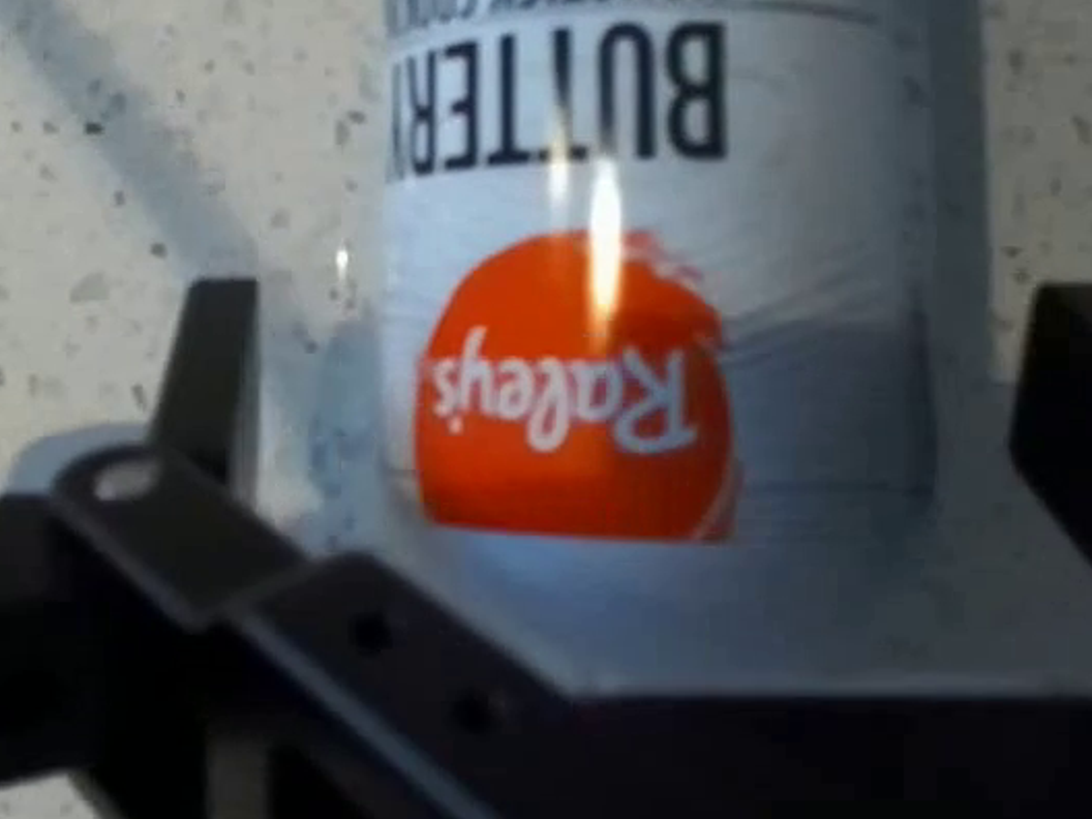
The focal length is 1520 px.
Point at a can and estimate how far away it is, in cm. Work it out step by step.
Pixel: (648, 278)
Opposite edges: (387, 69), (893, 47)
Span in pixels = sqrt((893 - 387)^2 + (69 - 47)^2) = 506 px
Actual span ≈ 5.0 cm
Distance from the camera = focal length * actual span / span in pixels = 1520 * 5.0 / 506 = 15.0 cm
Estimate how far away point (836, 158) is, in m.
0.145
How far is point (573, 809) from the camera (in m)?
0.076
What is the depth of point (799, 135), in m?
0.144
